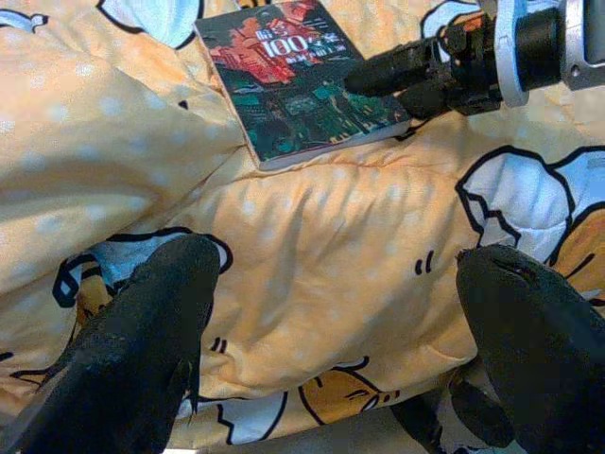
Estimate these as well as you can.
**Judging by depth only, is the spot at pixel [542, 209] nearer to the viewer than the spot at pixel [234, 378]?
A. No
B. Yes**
B. Yes

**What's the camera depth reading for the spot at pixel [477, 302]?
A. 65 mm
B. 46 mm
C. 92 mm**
C. 92 mm

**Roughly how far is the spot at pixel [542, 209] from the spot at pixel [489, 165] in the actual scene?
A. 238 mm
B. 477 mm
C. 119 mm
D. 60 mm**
D. 60 mm

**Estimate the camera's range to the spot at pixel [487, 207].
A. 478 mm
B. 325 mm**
B. 325 mm

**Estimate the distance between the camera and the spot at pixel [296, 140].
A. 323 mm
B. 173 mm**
A. 323 mm

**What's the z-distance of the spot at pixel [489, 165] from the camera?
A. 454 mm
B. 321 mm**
B. 321 mm

